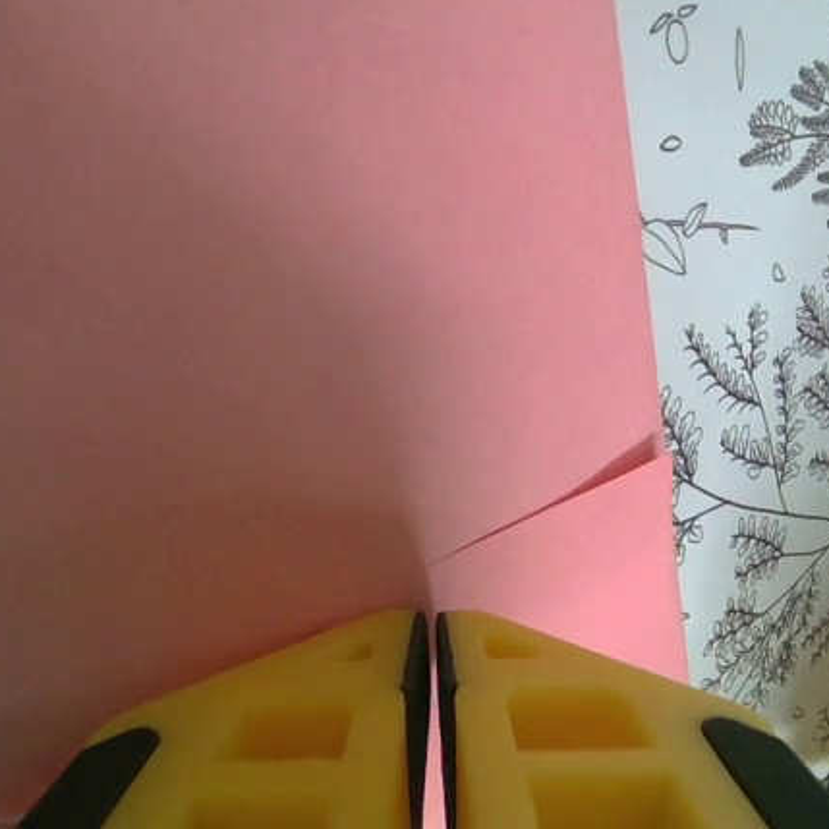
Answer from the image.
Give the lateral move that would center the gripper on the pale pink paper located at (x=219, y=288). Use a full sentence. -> The off-center distance of the pale pink paper located at (x=219, y=288) from the gripper centerline is 2.1 centimeters left.
